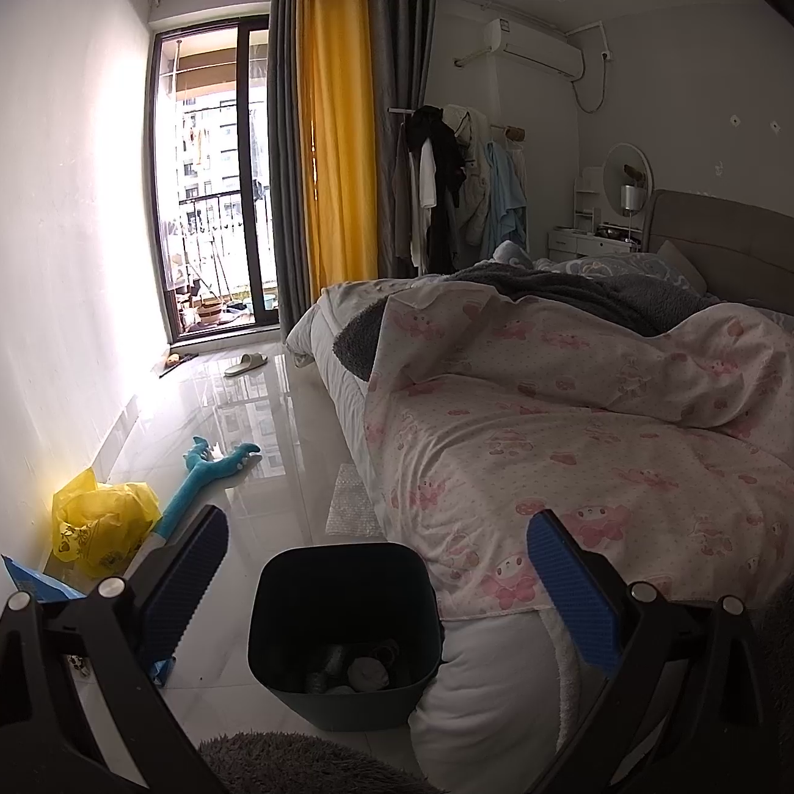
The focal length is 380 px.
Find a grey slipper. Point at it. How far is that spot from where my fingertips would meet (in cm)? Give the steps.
Where the fingertips would meet: at (374, 503), depth ≈ 13.1 cm
Grey slipper: at (254, 360), depth ≈ 189.3 cm
Forward = object depth − fingertip depth = 189.3 − 13.1 = 176.2 cm
Right of the fingertips ≈ -63.3 cm
Down from the fingertips ≈ -27.1 cm
Straight-line distance = √(forward² + right² + down²) = √(176.2² + (-63.3)² + (-27.1)²) = 189.2 cm
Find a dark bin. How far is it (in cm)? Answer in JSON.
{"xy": [369, 593], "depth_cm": 53.3}
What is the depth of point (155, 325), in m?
1.904
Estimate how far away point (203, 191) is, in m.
2.323
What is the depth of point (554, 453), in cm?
38.0
